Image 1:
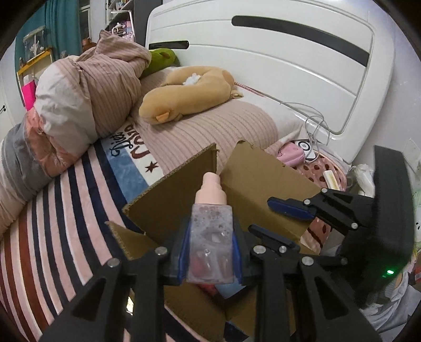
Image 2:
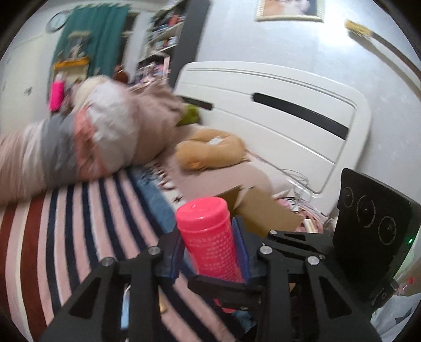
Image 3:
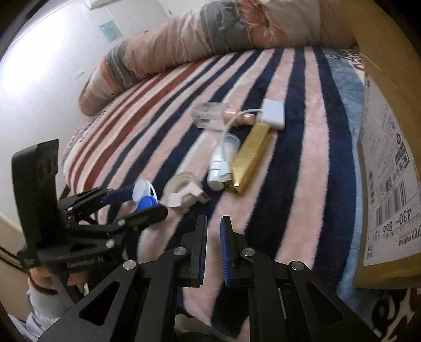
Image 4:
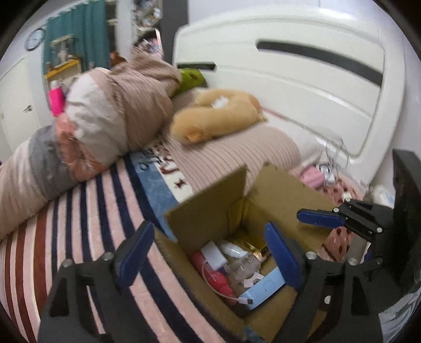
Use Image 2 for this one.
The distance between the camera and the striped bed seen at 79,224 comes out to 13.6 inches.
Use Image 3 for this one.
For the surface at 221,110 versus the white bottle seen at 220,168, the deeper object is the surface at 221,110.
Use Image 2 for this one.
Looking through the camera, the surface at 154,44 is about 62.9 inches away.
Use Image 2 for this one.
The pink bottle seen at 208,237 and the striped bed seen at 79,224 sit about 18.5 inches from each other.
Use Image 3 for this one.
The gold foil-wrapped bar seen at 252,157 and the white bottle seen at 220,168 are 1.3 inches apart.
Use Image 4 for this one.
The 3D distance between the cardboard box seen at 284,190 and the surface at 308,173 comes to 9.5 inches.
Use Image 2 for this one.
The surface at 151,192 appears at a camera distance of 22.2 inches.
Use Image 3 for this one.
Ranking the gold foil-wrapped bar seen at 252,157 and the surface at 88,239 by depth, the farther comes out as the gold foil-wrapped bar seen at 252,157.
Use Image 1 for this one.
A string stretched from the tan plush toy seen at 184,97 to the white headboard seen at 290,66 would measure 14.7 inches.
